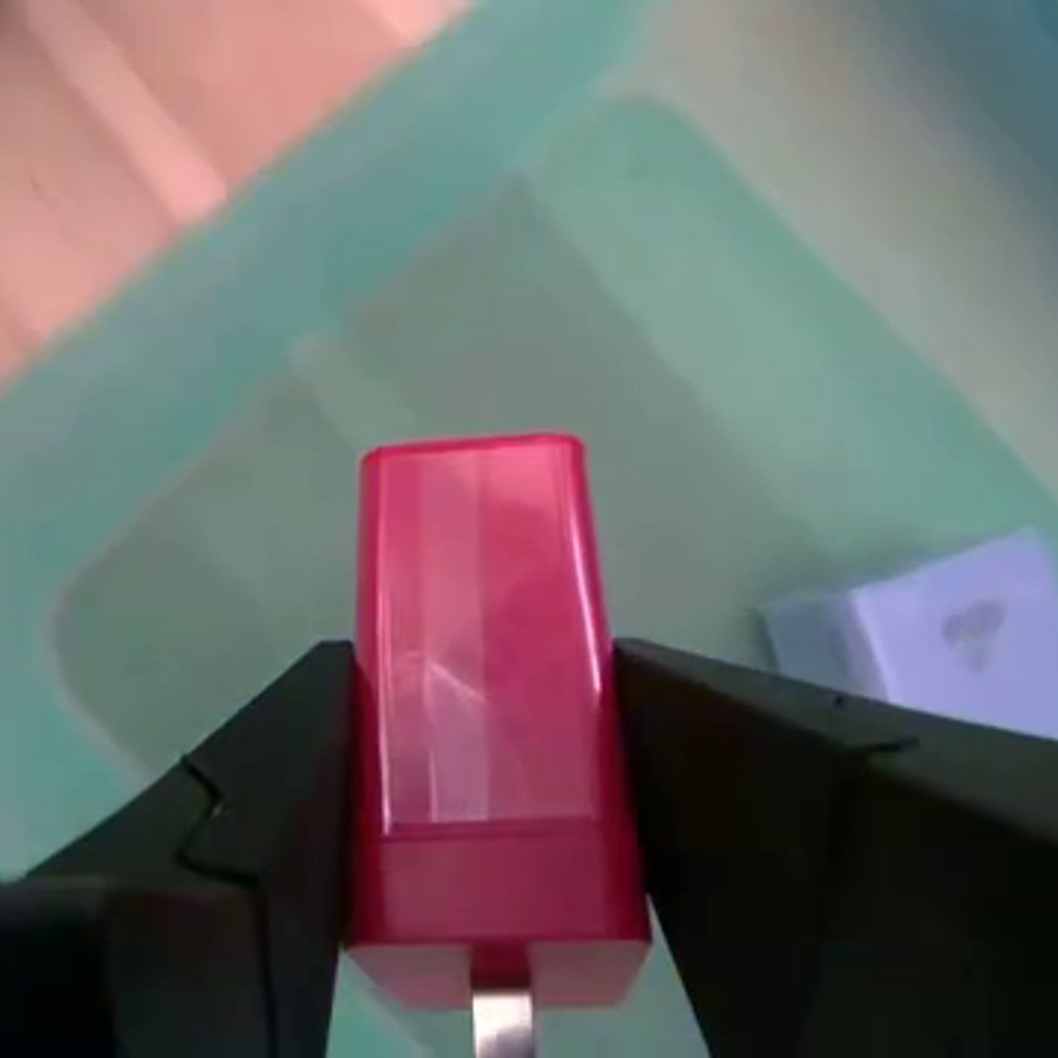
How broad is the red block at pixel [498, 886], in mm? 24
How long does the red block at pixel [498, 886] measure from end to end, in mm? 55
